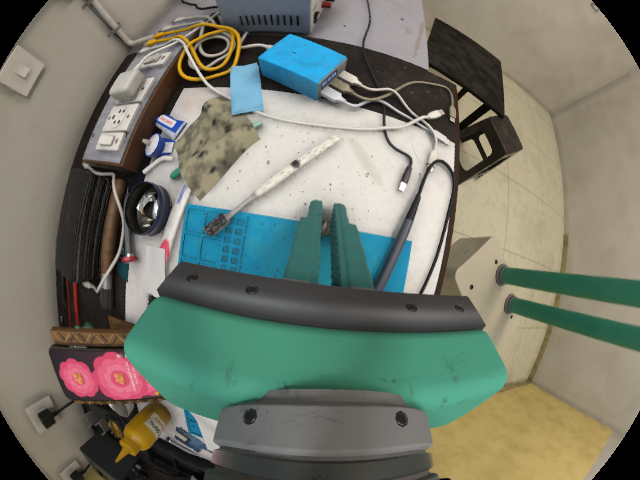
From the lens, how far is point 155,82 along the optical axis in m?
0.176

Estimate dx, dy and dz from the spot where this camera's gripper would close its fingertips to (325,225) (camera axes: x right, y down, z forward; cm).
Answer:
(-0.1, 1.1, 0.2)

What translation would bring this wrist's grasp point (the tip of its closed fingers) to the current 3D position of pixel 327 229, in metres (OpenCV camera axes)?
(0.001, 0.015, 0.001)

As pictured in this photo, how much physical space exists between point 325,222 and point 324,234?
0.012 meters

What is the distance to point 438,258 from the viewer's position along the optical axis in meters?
0.221

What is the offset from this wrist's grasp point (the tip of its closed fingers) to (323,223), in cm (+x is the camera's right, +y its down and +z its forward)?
(-0.3, 1.0, 0.1)

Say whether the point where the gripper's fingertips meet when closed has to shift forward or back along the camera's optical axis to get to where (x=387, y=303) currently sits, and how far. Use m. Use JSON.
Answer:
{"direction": "back", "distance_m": 0.131}

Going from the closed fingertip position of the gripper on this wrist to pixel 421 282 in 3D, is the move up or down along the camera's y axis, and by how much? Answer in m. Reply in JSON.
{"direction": "down", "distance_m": 0.072}

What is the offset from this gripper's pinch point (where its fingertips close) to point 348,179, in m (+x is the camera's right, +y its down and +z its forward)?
(0.023, -0.037, 0.011)

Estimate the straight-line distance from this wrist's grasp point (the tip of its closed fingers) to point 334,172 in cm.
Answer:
4.6

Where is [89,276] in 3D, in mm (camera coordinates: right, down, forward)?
(-311, 49, 173)

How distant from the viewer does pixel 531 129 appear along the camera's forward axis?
1.080 metres

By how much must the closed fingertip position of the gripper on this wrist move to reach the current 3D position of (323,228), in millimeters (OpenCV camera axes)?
(-3, 14, 1)

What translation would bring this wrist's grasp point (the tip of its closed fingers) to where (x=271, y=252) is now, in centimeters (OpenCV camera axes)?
(-5.4, 3.7, 0.3)

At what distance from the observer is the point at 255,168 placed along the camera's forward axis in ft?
0.701

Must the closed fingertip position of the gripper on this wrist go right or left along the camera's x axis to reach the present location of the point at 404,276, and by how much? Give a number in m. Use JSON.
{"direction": "right", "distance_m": 0.082}

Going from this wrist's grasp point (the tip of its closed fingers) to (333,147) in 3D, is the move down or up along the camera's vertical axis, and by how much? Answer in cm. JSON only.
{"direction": "up", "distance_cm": 7.3}

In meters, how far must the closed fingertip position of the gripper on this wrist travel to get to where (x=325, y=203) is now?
0.015
